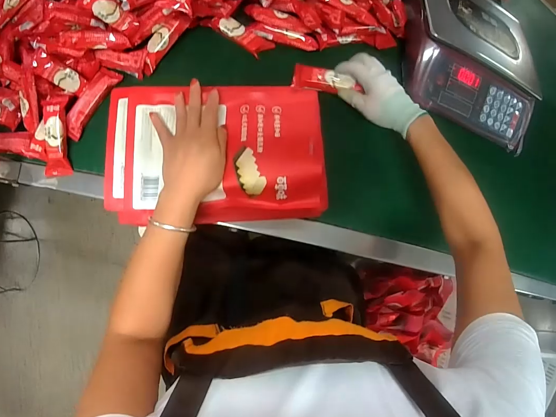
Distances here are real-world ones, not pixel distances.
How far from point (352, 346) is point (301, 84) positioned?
390 mm

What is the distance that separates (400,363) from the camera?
0.785ft

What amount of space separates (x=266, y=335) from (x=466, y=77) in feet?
1.85

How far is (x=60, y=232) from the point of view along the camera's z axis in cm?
104.5

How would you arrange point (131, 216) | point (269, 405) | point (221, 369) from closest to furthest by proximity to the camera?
point (269, 405) → point (221, 369) → point (131, 216)

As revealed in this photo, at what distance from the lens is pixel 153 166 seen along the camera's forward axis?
1.478 feet

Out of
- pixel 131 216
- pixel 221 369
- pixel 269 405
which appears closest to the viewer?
pixel 269 405

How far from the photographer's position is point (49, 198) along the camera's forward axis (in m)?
1.04

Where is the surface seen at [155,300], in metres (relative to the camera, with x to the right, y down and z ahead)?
(-0.145, 0.111, 0.355)

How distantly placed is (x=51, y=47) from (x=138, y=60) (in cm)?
15.9

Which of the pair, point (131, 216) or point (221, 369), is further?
point (131, 216)

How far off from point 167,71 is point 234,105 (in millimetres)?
150

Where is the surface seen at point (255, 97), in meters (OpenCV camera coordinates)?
(-0.029, -0.169, 0.472)

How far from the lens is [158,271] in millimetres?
359

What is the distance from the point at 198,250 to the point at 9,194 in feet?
3.60

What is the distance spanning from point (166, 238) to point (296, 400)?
0.25m

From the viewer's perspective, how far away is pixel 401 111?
445 millimetres

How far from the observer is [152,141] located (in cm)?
45.0

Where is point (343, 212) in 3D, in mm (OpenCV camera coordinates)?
(109, 6, 526)

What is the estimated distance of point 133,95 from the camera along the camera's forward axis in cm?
44.5

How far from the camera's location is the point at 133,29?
438 millimetres

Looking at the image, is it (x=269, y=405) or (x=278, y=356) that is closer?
(x=269, y=405)
